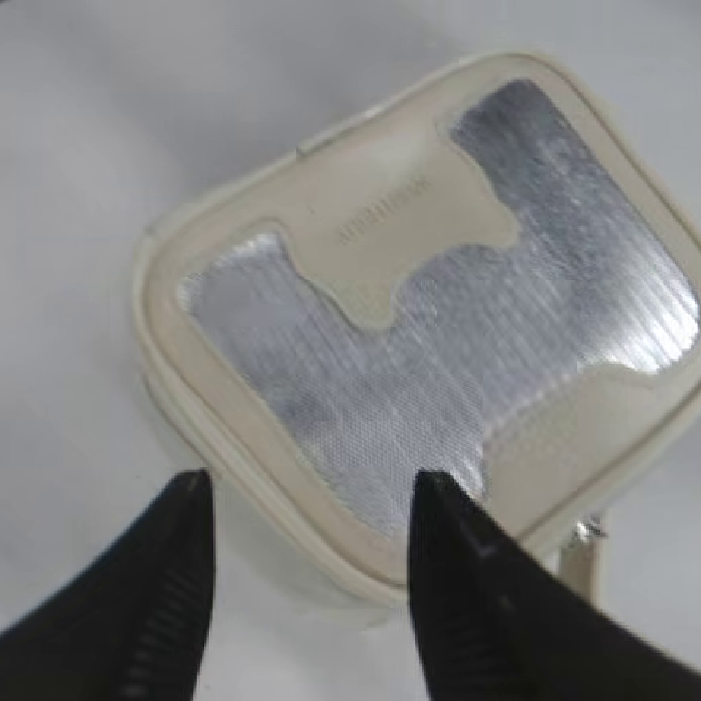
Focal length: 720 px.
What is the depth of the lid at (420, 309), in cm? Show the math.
Real span ≈ 15.0 cm
Opposite edges: (296, 150), (581, 515)
Apparent span = √((581 - 296)² + (515 - 150)²) = 463 px
Distance from the camera = focal length × real span / apparent span = 720 × 15.0 / 463 = 23.3 cm
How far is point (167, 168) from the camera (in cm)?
41.1
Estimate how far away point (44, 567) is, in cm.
32.4
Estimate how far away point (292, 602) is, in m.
0.325
